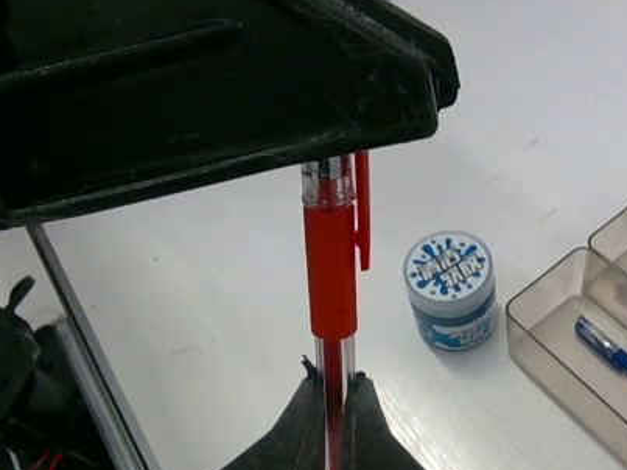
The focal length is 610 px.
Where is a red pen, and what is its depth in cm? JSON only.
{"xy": [336, 215], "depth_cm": 12.4}
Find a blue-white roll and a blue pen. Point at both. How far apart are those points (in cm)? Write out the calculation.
Blue-white roll: pixel (450, 266), depth ~ 43.2 cm
Blue pen: pixel (619, 360), depth ~ 43.2 cm
Difference in the image plane ~ 13.8 cm
Depth difference = 43.2 - 43.2 = 0.0 cm
Distance = sqrt(difference in the image plane**2 + depth difference**2) = sqrt(13.8**2 + 0.0**2) = 13.8 cm
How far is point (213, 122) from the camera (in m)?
0.107
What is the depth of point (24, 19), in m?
0.105
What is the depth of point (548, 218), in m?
0.519
